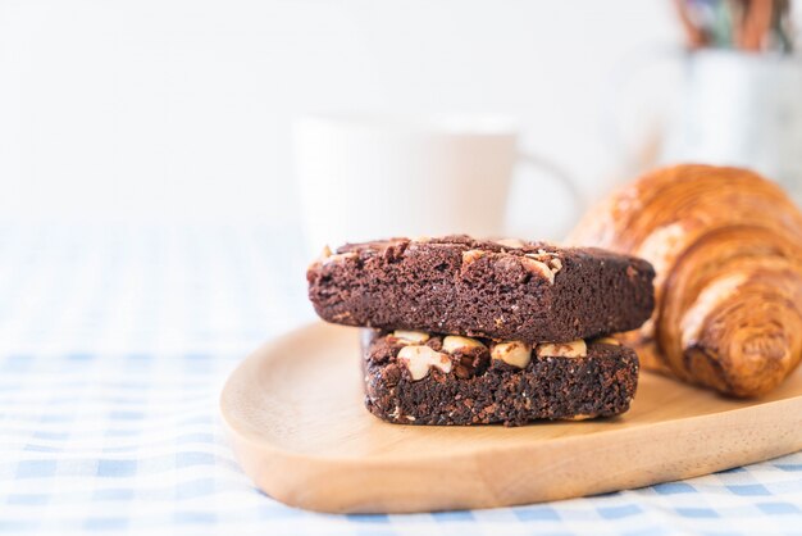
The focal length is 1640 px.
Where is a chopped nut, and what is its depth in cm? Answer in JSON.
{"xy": [423, 360], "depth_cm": 42.6}
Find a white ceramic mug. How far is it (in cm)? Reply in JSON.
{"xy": [406, 176], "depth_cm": 58.0}
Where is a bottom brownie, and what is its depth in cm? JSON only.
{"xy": [493, 378], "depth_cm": 42.5}
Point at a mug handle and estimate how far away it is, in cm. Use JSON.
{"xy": [555, 177], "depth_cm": 62.3}
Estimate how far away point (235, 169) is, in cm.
80.6
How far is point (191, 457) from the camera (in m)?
0.41
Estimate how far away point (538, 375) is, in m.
0.42
